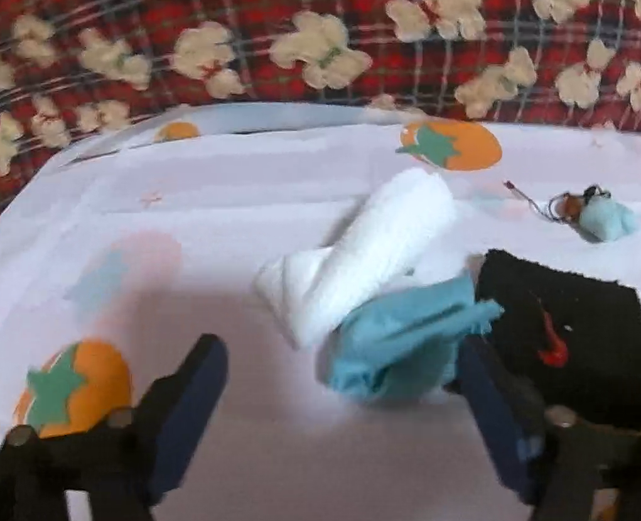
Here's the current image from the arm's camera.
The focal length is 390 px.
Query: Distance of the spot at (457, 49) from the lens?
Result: Roughly 263 millimetres.
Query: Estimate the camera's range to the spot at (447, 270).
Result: The camera is 200 millimetres from the spot at (447, 270).
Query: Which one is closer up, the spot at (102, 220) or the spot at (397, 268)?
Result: The spot at (397, 268) is nearer the lens.
